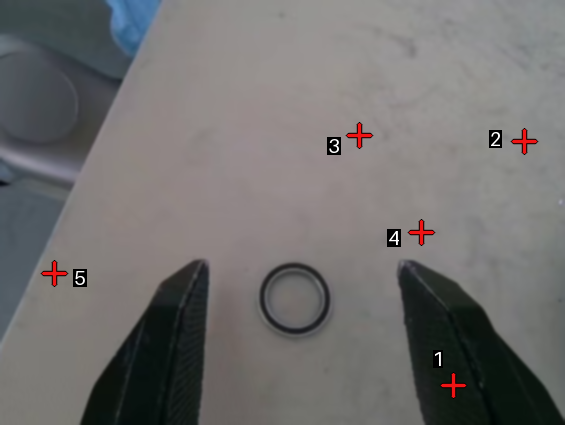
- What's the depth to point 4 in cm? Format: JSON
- {"result_cm": 13.7}
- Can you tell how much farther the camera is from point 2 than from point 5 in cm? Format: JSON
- {"result_cm": 3.5}
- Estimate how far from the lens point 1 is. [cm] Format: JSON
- {"result_cm": 7.6}
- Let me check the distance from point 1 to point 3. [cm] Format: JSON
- {"result_cm": 8.9}
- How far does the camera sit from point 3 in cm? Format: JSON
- {"result_cm": 14.7}
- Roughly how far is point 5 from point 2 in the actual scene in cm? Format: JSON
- {"result_cm": 15.1}
